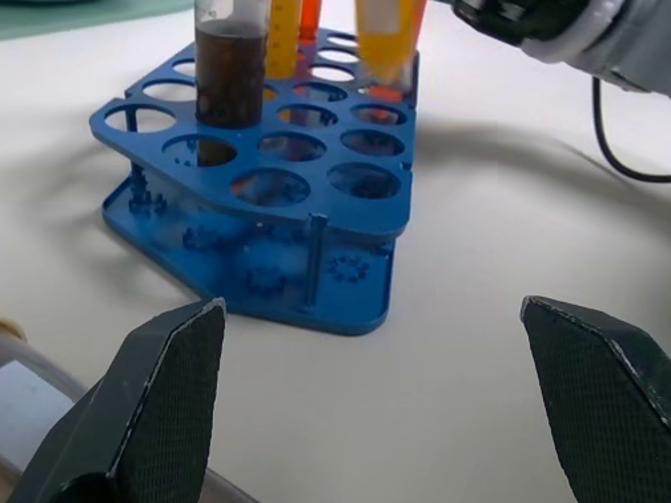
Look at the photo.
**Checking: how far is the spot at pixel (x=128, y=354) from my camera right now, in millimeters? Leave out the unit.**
73

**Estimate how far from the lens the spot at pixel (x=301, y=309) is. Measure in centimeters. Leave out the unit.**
19.6

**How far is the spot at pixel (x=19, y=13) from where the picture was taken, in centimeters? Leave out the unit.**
45.0

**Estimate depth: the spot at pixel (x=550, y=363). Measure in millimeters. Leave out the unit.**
93

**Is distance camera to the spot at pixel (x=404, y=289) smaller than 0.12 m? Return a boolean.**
False

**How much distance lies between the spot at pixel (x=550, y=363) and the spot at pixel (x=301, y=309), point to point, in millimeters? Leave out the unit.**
115

